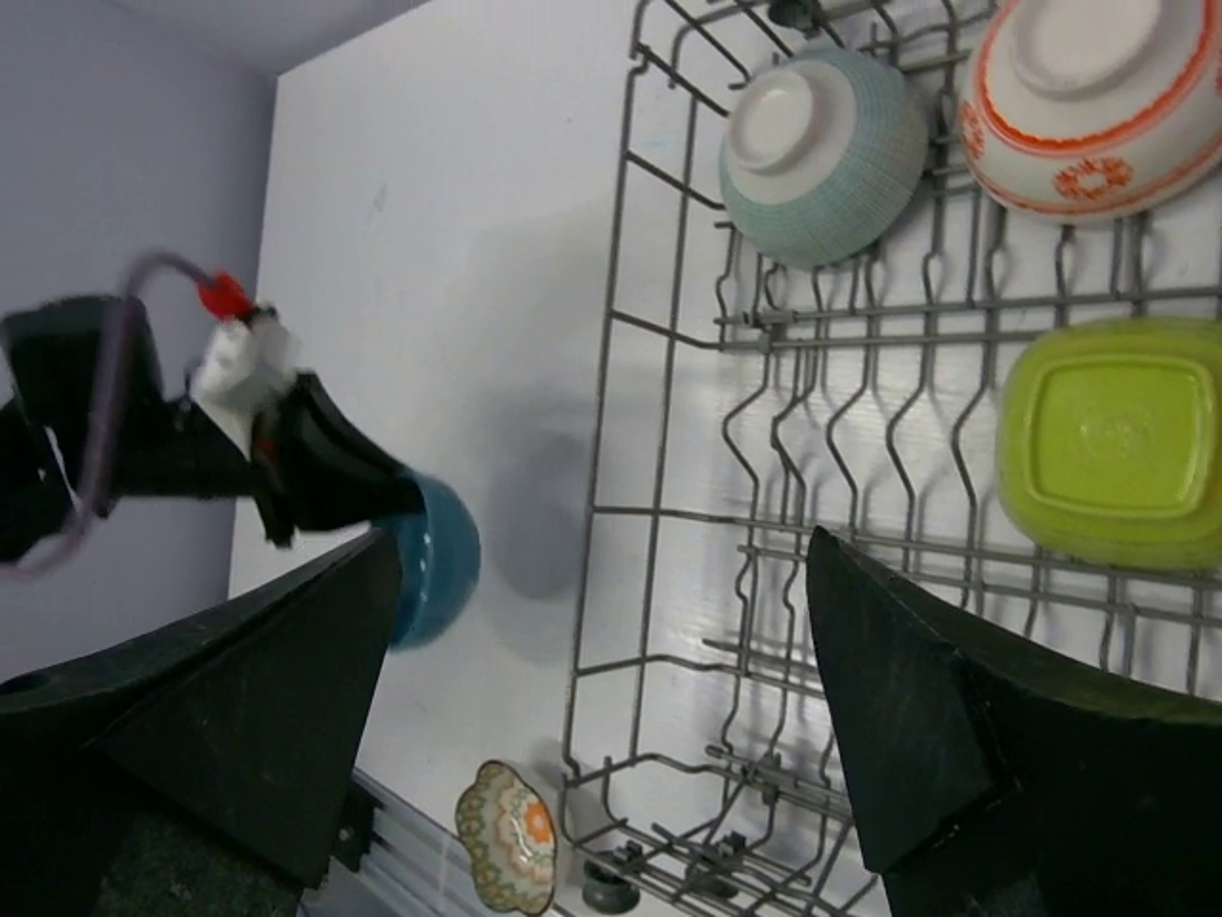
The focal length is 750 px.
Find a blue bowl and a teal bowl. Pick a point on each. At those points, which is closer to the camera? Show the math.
Blue bowl: pixel (440, 539), depth ~ 45.0 cm
Teal bowl: pixel (825, 148), depth ~ 34.9 cm
Depths: 34.9 < 45.0
Closer to the camera: teal bowl
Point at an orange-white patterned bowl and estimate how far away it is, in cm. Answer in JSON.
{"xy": [1093, 96], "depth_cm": 27.8}
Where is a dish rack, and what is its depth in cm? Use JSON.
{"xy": [778, 402], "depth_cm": 42.3}
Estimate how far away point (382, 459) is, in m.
0.490
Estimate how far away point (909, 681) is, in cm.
9.4
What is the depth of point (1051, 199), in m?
0.312
